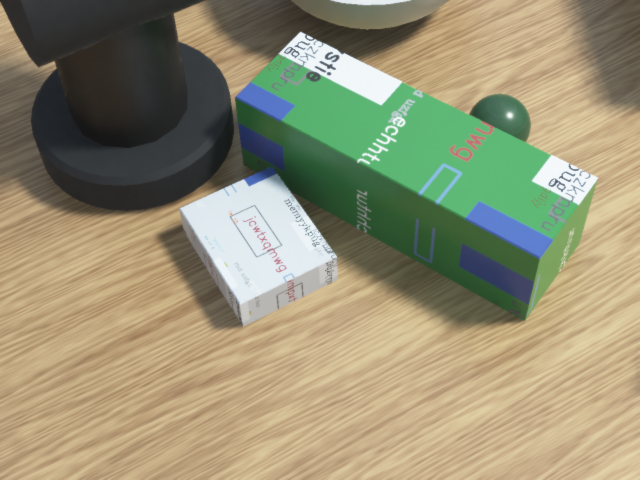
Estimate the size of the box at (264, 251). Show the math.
Actual size ≈ 8.7 cm
Edge pixels: (225, 188), (295, 300)
Size in pixels = √((295 − 225)² + (300 − 188)²) = 132 px
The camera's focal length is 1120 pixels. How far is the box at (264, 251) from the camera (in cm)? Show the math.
Distance from the camera = focal length × actual size / size in pixels = 1120 × 8.7 / 132 = 73.8 cm
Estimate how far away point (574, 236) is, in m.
0.694
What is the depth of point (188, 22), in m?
0.850
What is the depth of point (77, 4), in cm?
60.8
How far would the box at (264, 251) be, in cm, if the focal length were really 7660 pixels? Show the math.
Distance from the camera = focal length × actual size / size in pixels = 7660 × 8.7 / 132 = 504.9 cm
